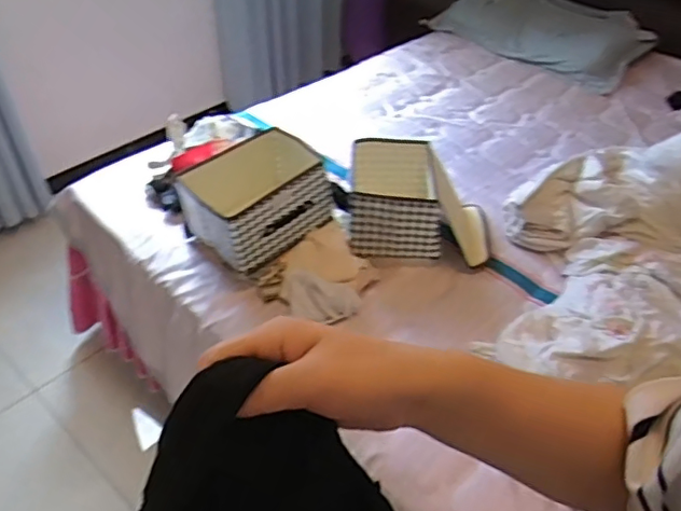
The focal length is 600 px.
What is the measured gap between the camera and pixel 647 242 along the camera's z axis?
4.475ft

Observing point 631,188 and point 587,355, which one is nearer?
point 587,355

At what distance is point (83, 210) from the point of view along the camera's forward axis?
147.3cm

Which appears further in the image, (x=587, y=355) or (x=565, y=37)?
(x=565, y=37)

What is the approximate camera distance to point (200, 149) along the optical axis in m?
1.477

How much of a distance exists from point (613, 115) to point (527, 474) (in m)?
1.858

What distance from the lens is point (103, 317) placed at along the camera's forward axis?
1698mm

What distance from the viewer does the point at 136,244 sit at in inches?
54.10

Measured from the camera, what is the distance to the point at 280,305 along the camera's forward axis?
1.239 meters

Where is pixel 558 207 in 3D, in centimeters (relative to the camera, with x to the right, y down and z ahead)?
(50.1, -11.0, 136.9)

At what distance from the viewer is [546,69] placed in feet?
6.959

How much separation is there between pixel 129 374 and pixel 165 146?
0.622m

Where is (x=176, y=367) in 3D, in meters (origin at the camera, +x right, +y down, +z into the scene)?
(-0.365, 0.248, 1.363)

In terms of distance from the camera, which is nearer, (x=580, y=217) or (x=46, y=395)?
(x=580, y=217)

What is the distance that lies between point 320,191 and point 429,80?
971 millimetres

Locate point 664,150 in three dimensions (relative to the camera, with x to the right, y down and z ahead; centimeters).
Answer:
(75.8, -24.6, 138.5)

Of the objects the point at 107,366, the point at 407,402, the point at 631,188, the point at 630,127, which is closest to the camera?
the point at 407,402

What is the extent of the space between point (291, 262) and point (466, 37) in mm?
1440

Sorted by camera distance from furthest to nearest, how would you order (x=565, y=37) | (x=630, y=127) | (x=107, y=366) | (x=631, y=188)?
(x=565, y=37), (x=630, y=127), (x=107, y=366), (x=631, y=188)

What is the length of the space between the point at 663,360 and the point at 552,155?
0.835m

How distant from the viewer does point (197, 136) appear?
1507 millimetres

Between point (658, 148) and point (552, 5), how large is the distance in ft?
3.790

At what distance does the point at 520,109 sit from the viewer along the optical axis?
1949 mm
